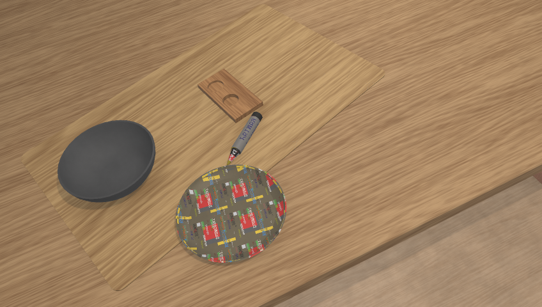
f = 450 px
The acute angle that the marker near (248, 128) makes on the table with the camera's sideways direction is 65 deg.
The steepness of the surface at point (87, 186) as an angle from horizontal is 38 deg.
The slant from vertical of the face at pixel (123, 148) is 54 deg.
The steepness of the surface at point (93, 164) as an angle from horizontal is 35 deg.
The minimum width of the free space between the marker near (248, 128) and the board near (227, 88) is 0.01 m.
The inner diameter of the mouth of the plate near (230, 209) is 0.15 m.
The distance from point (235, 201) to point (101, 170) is 0.22 m.
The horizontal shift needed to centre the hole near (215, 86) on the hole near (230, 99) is 0.05 m.
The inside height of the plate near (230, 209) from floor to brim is 0.01 m.
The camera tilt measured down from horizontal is 52 deg.
